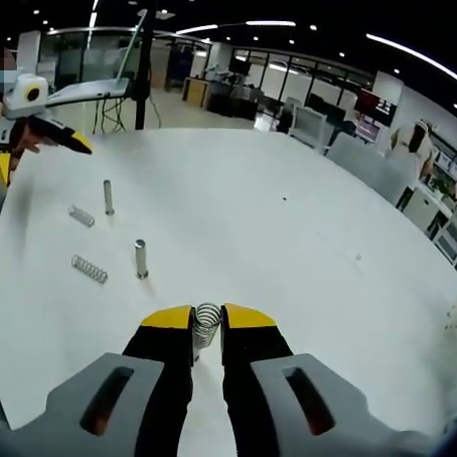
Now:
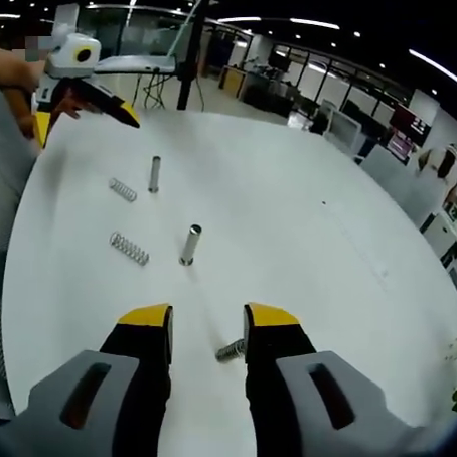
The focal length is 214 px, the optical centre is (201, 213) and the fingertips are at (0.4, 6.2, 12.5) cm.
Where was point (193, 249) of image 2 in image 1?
[145, 262]
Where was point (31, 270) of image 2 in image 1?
[9, 299]
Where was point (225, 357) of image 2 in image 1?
[195, 359]
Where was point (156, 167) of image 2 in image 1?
[108, 190]
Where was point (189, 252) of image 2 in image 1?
[142, 265]
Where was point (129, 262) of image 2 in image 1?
[90, 282]
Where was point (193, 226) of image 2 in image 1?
[137, 241]
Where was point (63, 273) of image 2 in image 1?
[36, 298]
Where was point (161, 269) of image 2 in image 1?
[119, 285]
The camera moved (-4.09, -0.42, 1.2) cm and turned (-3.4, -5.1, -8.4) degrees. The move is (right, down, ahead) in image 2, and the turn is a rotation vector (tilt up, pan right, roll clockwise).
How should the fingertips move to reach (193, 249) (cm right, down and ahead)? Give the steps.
Match in image 1: (145, 262)
Lens distortion: too large to triangulate
Depth ~ 22.7 cm
Right of the camera = (x - centre x) * depth / focal length = (193 - 201) * 22.7 / 214 = -0.8 cm
Down from the camera = (y - centre y) * depth / focal length = (249 - 213) * 22.7 / 214 = 3.8 cm
From the fingertips = (right, down, depth) - fingertips = (-0.8, 3.8, 22.7) - (0.4, 6.2, 12.5) = (-1.2, -2.4, 10.2) cm
Is that point where the fingertips would close? no
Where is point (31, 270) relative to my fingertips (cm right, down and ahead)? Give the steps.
Match in image 1: (9, 299)
Lens distortion: too large to triangulate
Depth ~ 17.8 cm
Right of the camera ~ -19.0 cm
Down from the camera ~ 6.4 cm
From the fingertips = (right, down, depth) - fingertips = (-19.0, 6.4, 17.8) - (0.4, 6.2, 12.5) = (-19.4, 0.2, 5.3) cm
Is that point where the fingertips would close? no
